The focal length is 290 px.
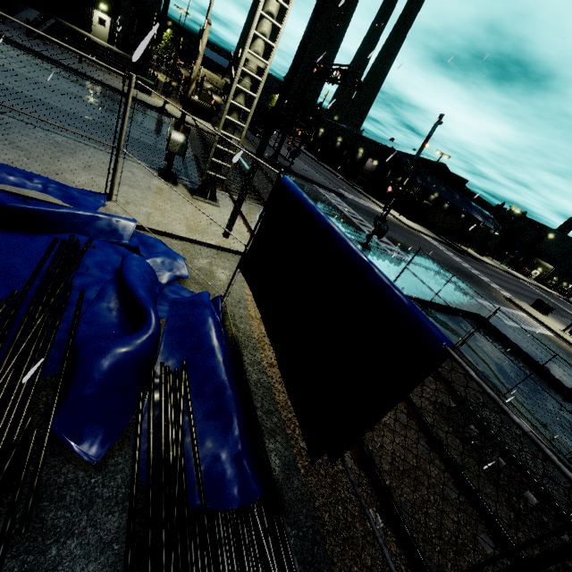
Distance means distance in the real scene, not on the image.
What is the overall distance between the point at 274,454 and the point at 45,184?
779 centimetres

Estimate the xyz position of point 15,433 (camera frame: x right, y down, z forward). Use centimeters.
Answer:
(-283, 155, 300)

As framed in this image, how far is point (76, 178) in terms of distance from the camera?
23.8 feet

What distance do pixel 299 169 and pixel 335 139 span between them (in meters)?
34.9

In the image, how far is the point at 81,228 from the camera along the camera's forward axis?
6094mm

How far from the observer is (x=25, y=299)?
440 centimetres

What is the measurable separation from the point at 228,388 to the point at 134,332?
5.41 feet

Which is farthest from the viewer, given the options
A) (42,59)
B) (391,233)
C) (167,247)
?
(391,233)

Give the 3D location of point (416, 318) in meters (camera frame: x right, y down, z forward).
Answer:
(1.10, 0.28, 2.43)

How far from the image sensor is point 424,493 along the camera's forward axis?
188 inches

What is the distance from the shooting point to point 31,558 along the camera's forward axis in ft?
8.26

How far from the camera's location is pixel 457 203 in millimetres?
52062

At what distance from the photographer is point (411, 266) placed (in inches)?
739

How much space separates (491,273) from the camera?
42.0m

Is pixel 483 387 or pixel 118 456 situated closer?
pixel 483 387

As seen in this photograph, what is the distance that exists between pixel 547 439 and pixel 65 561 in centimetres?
1158

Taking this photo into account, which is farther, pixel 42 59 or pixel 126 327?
pixel 42 59

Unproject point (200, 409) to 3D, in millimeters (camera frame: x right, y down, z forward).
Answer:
(-1261, 1829, 4227)

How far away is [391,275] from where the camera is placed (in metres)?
14.8

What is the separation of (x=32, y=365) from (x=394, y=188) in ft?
54.1

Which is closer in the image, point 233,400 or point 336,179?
point 233,400

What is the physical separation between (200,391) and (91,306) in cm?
231

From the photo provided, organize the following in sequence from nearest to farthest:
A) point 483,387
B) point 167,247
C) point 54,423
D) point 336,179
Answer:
1. point 483,387
2. point 54,423
3. point 167,247
4. point 336,179
